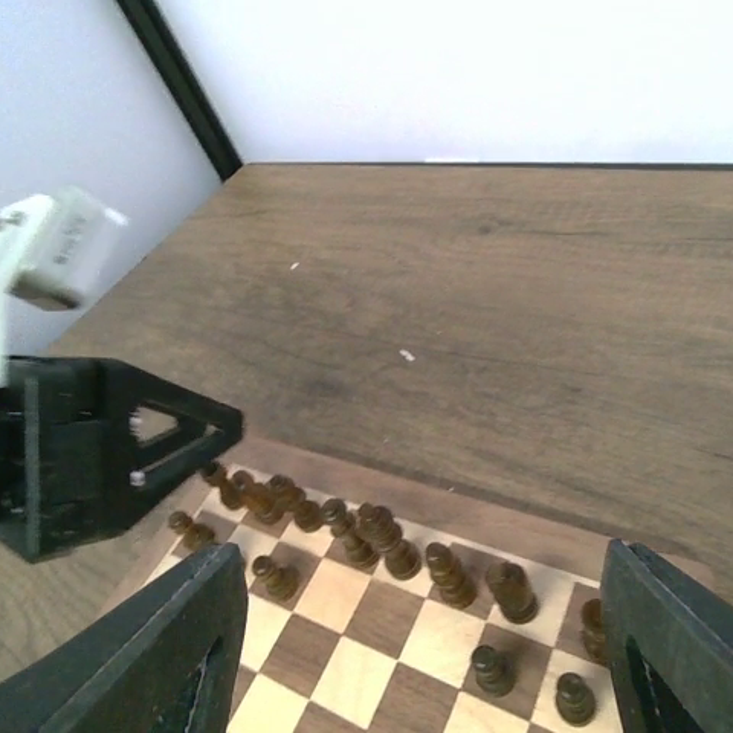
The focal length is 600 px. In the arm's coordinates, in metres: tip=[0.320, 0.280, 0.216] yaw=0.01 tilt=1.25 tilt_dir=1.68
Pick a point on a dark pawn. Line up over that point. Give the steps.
Dark pawn: at (573, 695)
Where the gripper would land: below the image
Gap right in the image ≈ 0.010 m
Gap up in the image ≈ 0.027 m
Image right, in the arm's axes = (cos(yaw), sin(yaw)) = (cos(0.01), sin(0.01)) = (1.000, 0.010)
Image up, in the arm's axes = (-sin(yaw), cos(yaw)) = (-0.010, 1.000)
Move = gap right × image right + gap up × image up = 0.010 × (1.000, 0.010) + 0.027 × (-0.010, 1.000) = (0.010, 0.027) m
New position = tip + move = (0.320, 0.280) + (0.010, 0.027) = (0.330, 0.307) m
Distance to move = √(0.010² + 0.027²) = 0.029 m
Already lined up (within 0.02 m)? 0.029 ≥ 0.02, so no
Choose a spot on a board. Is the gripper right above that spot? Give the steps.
Board: at (365, 649)
Where the gripper would land: below the image
Gap right in the image ≈ -0.078 m
Gap up in the image ≈ 0.058 m
Image right, in the arm's axes = (cos(yaw), sin(yaw)) = (cos(0.01), sin(0.01)) = (1.000, 0.010)
Image up, in the arm's axes = (-sin(yaw), cos(yaw)) = (-0.010, 1.000)
Move = gap right × image right + gap up × image up = -0.078 × (1.000, 0.010) + 0.058 × (-0.010, 1.000) = (-0.079, 0.057) m
New position = tip + move = (0.320, 0.280) + (-0.079, 0.057) = (0.241, 0.337) m
Distance to move = √((-0.079)² + 0.057²) = 0.097 m
Lined up (within 0.02 m)? 0.097 ≥ 0.02, so no
